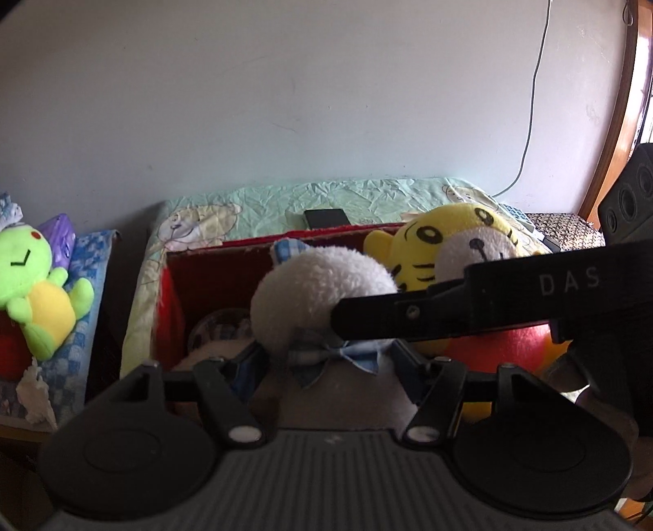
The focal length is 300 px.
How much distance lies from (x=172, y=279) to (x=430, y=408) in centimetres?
21.7

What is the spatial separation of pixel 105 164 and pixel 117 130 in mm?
75

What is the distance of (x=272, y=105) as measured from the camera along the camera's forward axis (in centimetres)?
50.7

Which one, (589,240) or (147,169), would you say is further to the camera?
(589,240)

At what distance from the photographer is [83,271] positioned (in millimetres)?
357

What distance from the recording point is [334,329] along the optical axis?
0.118 m

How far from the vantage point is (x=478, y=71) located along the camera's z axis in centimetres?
57.0

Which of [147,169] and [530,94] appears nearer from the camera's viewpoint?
[147,169]

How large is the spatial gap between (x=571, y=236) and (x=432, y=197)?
72.3 cm

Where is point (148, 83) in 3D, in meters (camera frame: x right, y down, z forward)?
(-0.339, -0.339, 0.388)

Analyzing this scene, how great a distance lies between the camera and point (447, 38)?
0.497m

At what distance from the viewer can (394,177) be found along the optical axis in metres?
0.703

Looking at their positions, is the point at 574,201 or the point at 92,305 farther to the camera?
the point at 574,201

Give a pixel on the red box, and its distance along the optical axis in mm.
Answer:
(229, 261), 229 mm

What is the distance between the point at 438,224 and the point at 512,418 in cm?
16.9

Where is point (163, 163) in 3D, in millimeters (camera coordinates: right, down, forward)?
(-338, -211, 496)

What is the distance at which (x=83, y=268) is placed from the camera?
1.185ft

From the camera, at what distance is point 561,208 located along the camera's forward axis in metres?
1.044
